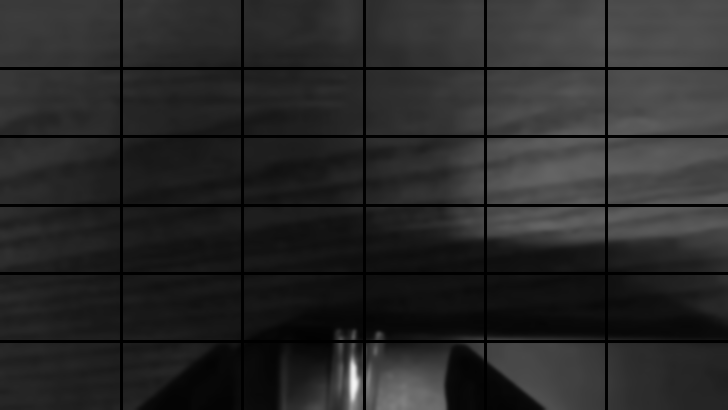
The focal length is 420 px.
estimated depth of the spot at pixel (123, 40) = 5.9 inches
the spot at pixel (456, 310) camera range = 5.9 inches
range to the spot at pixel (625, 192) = 6.0 inches
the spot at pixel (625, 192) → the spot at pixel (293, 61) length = 5.0 inches
